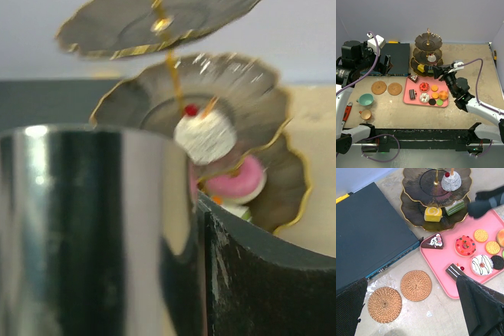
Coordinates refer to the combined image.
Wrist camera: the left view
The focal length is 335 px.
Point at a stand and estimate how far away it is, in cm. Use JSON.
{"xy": [174, 6], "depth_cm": 29.0}
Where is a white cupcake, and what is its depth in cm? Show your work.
Position in the image: (205, 135)
Edges: (187, 112), (224, 156)
Size in the image = √((224 - 187)² + (156 - 112)²) = 57 px
Physical size ≈ 5.0 cm
Depth = focal length × physical size / size in the image = 335 × 5.0 / 57 = 29.4 cm
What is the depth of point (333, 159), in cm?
40.6
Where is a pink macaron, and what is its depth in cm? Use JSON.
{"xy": [243, 182], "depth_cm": 37.8}
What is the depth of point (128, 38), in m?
0.271
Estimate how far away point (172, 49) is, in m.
0.211
